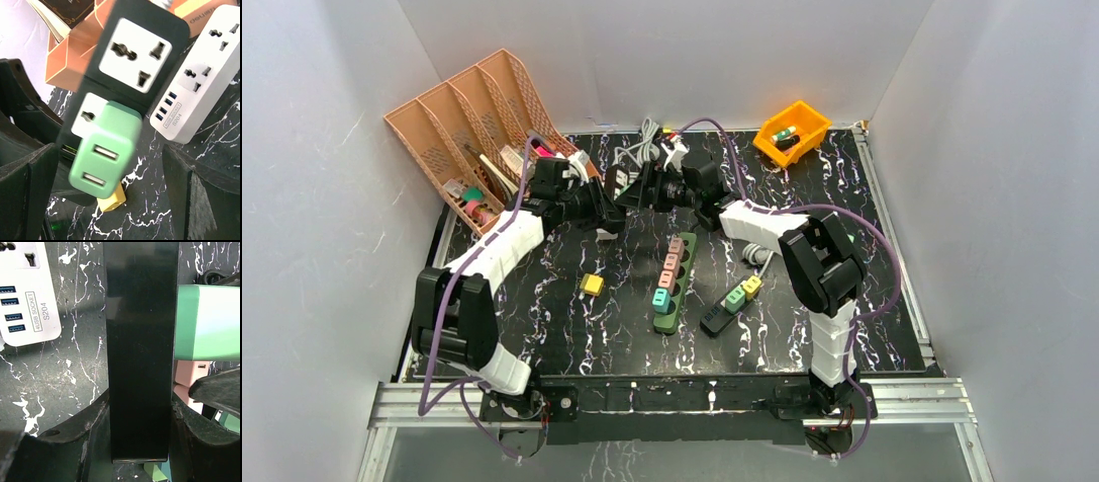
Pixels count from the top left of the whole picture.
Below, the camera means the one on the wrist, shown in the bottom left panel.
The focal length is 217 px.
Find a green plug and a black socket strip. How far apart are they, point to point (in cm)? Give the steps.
Green plug: at (216, 322), depth ≈ 11.2 cm
Black socket strip: at (138, 342), depth ≈ 9.6 cm
Gap in the image plane ≈ 4.2 cm
Depth gap = 11.2 − 9.6 = 1.6 cm
Straight-line distance = √(gap in the image plane² + depth gap²) = √(4.2² + 1.6²) = 4.5 cm
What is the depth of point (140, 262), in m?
0.086
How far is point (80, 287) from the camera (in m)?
0.236
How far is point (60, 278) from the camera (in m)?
0.222
